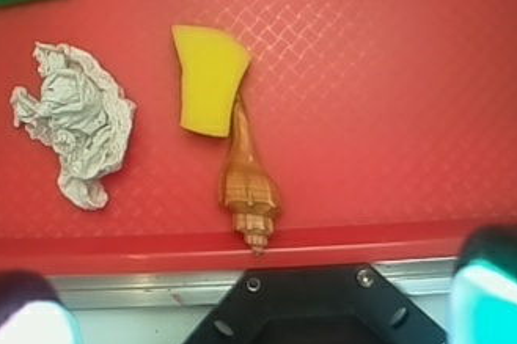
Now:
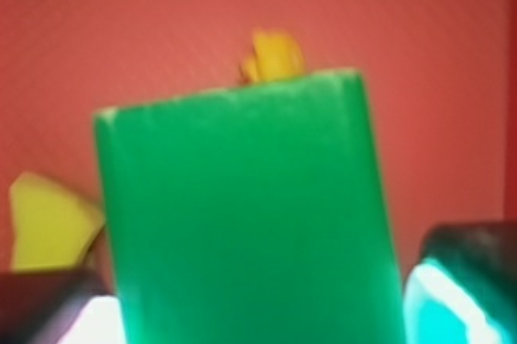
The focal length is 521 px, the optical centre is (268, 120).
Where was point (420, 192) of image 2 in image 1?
[509, 14]
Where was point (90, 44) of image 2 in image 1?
out of view
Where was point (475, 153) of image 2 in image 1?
out of view
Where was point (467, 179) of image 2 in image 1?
out of view
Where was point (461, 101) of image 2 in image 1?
out of view
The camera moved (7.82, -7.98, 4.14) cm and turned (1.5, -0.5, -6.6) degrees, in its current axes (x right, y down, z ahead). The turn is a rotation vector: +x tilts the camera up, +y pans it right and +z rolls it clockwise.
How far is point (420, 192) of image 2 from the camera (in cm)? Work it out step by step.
Match in image 1: (509, 14)
Lens distortion: small
Corrected for the turn = (509, 14) rotated by (-1.5, 0.5, 6.6) degrees = (523, 56)
Shift in y = 56 − 192 = -136 px
Pixels from centre = 56 − 120 = -64 px
Depth = (focal length × move down − pixels from centre × move ahead) / shift = (521 × (-7.98) − (-64) × 4.14) / (-136) = (-4157.58 − (-264.96)) / (-136) = -3892.62 / (-136) = 28.6 cm
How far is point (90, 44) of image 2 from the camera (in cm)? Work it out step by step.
Match in image 1: out of view, so can't triangulate
Depth ≈ 28.3 cm
